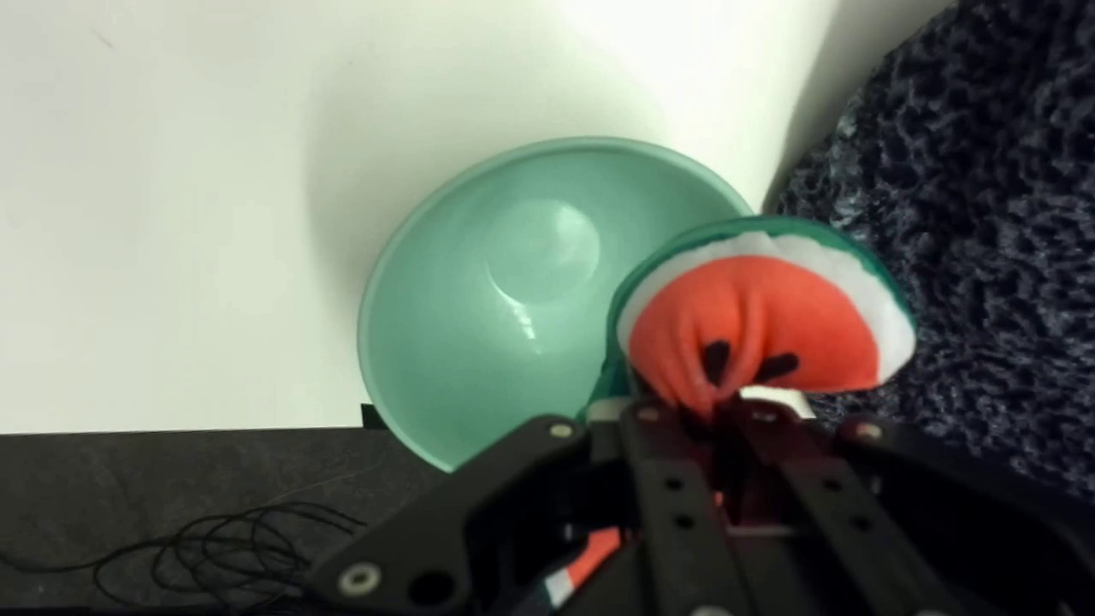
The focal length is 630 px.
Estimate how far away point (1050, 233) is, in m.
0.245
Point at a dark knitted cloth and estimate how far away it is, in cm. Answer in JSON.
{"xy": [948, 174], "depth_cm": 27.6}
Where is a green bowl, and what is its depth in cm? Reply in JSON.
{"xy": [511, 255], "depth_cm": 30.8}
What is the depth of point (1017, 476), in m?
0.104
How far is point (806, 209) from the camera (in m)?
0.313
